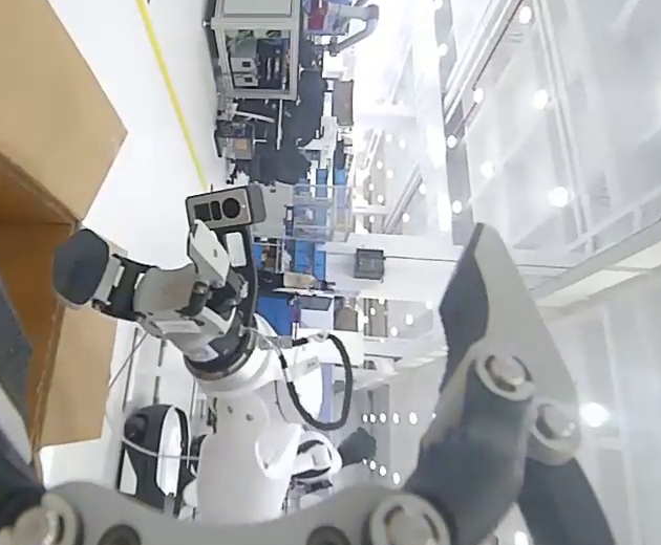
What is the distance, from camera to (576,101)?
5.645m

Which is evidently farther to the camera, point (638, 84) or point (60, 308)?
point (638, 84)

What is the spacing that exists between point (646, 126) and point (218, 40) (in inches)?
157.87

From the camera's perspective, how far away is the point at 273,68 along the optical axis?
5053mm

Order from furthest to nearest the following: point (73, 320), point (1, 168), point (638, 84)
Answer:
1. point (638, 84)
2. point (73, 320)
3. point (1, 168)

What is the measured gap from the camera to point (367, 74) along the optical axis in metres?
7.394

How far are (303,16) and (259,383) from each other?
512.4 cm

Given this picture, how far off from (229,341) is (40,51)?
27.6cm

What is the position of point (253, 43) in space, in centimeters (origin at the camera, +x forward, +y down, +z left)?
(476.0, -229.1, 74.1)

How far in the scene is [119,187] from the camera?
8.474 feet

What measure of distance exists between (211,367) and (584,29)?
6256 millimetres

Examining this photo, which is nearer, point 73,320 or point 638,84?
point 73,320

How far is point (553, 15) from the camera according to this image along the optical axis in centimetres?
576.1

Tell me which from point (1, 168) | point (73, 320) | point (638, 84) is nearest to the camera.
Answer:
point (1, 168)

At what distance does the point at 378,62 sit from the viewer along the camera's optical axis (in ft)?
24.115

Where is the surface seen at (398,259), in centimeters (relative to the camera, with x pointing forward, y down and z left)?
(801.2, -21.5, -101.2)

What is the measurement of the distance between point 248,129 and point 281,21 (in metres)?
1.403

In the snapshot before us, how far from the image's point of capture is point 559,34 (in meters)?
5.724

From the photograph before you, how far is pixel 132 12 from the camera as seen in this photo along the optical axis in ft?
8.209

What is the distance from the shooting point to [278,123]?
5.655 m

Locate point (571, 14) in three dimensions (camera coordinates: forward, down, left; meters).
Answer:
(5.494, -2.762, -2.600)

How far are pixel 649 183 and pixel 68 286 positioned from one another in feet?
18.224

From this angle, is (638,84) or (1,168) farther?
(638,84)
